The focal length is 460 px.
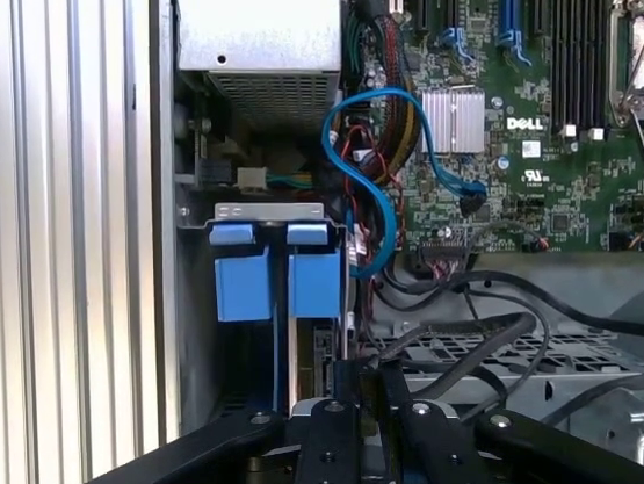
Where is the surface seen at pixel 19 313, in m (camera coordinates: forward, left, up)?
(0.328, 0.216, -0.051)

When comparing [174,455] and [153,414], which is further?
[153,414]

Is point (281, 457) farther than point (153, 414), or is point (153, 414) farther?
point (153, 414)

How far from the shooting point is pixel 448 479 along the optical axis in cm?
7.7

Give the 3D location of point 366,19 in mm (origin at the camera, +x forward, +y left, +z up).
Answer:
(258, -25, 126)

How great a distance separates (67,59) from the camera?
0.324 metres

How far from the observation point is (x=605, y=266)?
0.346 metres

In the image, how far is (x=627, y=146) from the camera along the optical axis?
32.9cm

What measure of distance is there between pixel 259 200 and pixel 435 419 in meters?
0.159

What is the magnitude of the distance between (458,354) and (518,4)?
0.803 feet

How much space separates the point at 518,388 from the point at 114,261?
0.278 metres

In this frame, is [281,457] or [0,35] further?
[0,35]

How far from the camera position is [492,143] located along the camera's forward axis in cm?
32.3

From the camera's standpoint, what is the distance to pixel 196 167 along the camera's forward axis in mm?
197

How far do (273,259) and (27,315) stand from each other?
234 mm

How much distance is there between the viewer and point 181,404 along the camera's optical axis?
18.6 centimetres

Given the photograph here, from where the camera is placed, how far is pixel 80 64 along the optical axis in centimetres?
32.5
